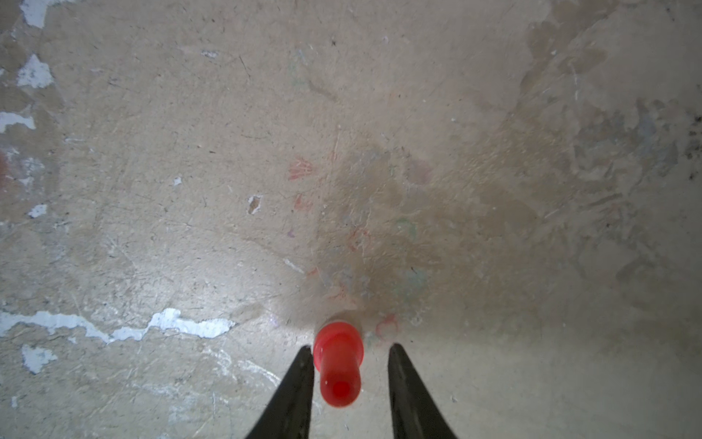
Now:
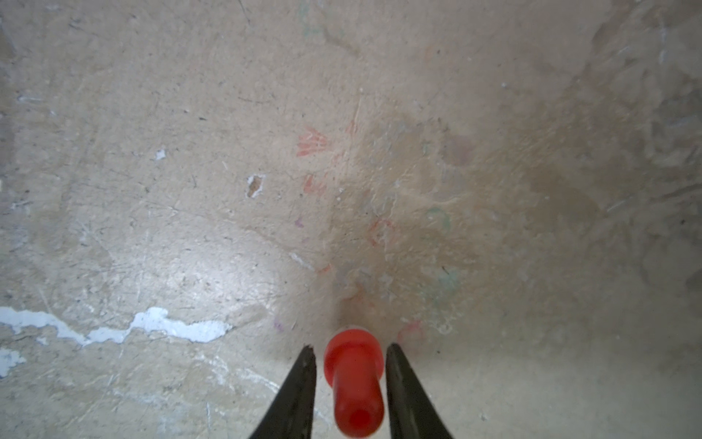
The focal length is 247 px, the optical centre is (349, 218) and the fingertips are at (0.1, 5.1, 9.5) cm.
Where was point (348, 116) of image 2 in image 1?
[329, 147]
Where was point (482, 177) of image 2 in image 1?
[439, 193]
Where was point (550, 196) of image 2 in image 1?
[496, 206]
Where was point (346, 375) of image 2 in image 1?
[331, 359]
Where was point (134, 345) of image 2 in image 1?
[150, 342]
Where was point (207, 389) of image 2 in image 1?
[213, 379]
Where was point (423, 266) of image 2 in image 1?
[395, 268]
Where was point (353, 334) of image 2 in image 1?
[338, 327]
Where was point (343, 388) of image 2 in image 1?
[329, 370]
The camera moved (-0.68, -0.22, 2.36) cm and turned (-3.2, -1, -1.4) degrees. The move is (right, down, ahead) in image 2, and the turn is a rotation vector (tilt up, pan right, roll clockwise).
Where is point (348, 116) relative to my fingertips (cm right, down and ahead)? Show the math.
Match in image 1: (329, 147)
Lens distortion: small
Without the rotation = (329, 147) rotated by (3.2, 1, 1.4) degrees = (335, 131)
Shift in y = 131 − 116 = 15 px
Pixels from centre = 131 − 218 = -87 px
Depth = (focal length × move down − pixels from centre × move ahead) / shift = (247 × (-0.22) − (-87) × 2.36) / 15 = (-54.34 − (-205.32)) / 15 = 150.98 / 15 = 10.1 cm
Right of the camera ≈ 0.0 cm
Down from the camera ≈ -3.9 cm
From the fingertips = (right, down, depth) − fingertips = (0.0, -3.9, 10.1) − (0.1, 5.1, 9.5) = (-0.1, -9.0, 0.6) cm
If I closed now, would that point be between the fingertips? no
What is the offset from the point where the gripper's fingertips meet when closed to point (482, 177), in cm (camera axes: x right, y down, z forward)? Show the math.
Match in image 1: (439, 193)
Lens distortion: small
Without the rotation = (439, 193) rotated by (3.2, 1, 1.4) degrees = (445, 181)
Shift in x = 445 − 482 = -37 px
Pixels from centre = 445 − 349 = 96 px
Depth = (focal length × move right − pixels from centre × move ahead) / shift = (247 × (-0.68) − 96 × 2.36) / (-37) = (-167.96 − 226.56) / (-37) = -394.52 / (-37) = 10.7 cm
Right of the camera ≈ 5.7 cm
Down from the camera ≈ -1.6 cm
From the fingertips = (right, down, depth) − fingertips = (5.7, -1.6, 10.7) − (0.1, 5.1, 9.5) = (5.6, -6.7, 1.2) cm
If I closed now, would that point be between the fingertips? no
